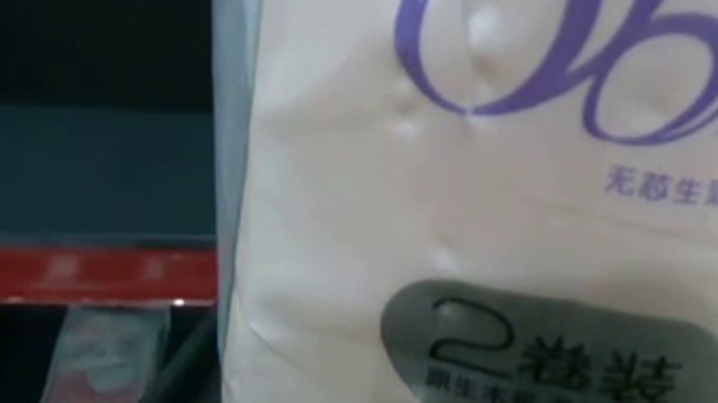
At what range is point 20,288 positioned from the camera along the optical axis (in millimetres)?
486

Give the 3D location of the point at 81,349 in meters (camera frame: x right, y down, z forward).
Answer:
(-0.321, 0.176, 0.870)

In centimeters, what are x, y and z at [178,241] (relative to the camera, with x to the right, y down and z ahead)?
(-11.5, 2.7, 47.6)

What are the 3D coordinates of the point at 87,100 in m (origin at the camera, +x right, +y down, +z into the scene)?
(-0.203, -0.077, 0.575)

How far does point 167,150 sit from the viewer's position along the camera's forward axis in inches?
21.18

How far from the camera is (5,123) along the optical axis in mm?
558

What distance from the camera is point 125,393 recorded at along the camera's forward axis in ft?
2.712

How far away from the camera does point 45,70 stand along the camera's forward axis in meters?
0.568

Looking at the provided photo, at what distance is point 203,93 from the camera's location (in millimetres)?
567

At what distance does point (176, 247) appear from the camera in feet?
1.555

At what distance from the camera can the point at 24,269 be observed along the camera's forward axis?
1.577 feet

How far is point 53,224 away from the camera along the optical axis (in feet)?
1.602

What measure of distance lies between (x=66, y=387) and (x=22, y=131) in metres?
0.401

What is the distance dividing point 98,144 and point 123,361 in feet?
1.309
